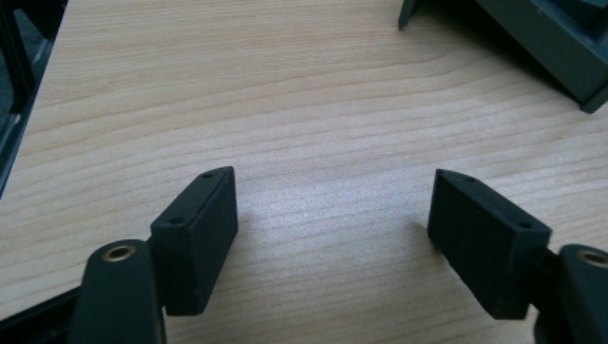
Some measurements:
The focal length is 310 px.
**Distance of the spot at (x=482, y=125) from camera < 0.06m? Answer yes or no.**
no

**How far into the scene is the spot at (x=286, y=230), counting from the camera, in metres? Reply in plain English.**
It's 0.108m away.

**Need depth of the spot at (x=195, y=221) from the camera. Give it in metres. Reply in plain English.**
Approximately 0.066m.

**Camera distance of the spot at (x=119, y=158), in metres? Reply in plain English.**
Roughly 0.121m from the viewpoint.

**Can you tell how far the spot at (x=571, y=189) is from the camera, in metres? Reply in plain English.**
Depth: 0.115m.

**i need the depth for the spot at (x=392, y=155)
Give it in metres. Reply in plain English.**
0.122m, roughly.

